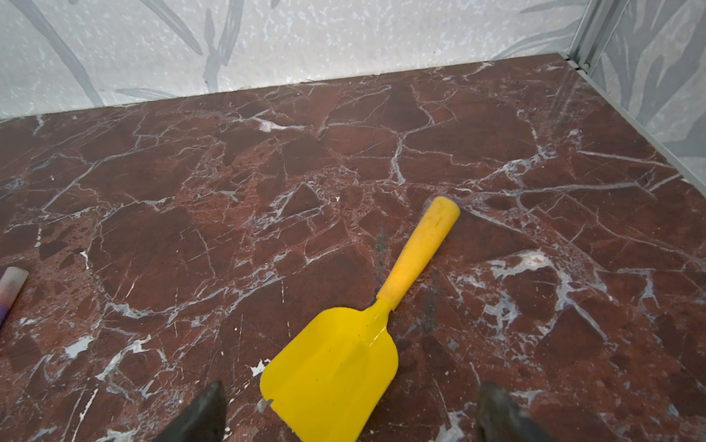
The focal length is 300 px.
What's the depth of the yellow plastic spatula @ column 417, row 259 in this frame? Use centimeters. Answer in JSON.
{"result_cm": 24.1}
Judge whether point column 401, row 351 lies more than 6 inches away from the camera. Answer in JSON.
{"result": true}
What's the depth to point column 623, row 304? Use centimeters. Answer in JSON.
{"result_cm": 23.0}
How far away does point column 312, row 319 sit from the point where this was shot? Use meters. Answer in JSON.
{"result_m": 0.223}
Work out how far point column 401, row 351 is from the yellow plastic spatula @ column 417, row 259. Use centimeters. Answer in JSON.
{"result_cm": 6.6}
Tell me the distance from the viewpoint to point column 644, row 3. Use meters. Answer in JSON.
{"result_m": 0.403}
